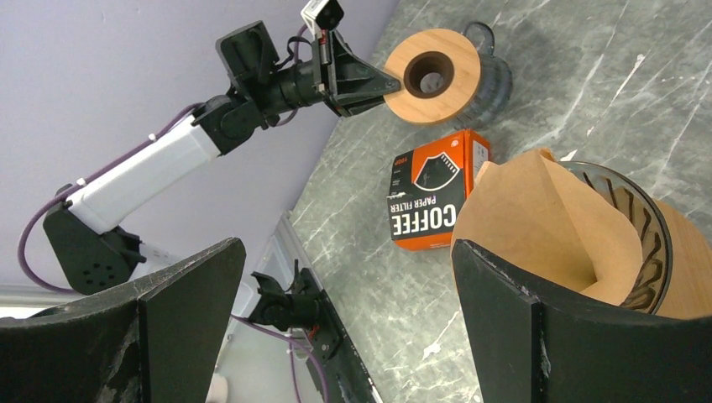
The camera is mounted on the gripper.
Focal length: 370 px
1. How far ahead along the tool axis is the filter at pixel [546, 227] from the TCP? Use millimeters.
The filter at pixel [546, 227]: 58 mm.
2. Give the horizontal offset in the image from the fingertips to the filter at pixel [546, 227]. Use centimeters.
That's 12.6 cm right.
